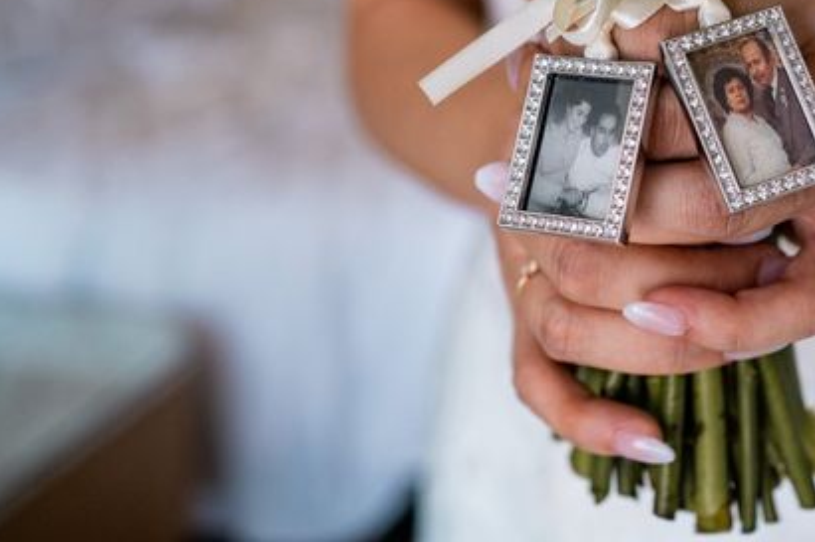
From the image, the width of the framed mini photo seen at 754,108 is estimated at 23 millimetres.
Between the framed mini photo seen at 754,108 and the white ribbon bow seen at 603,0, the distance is 35 millimetres.
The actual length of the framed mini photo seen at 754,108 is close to 34 millimetres.
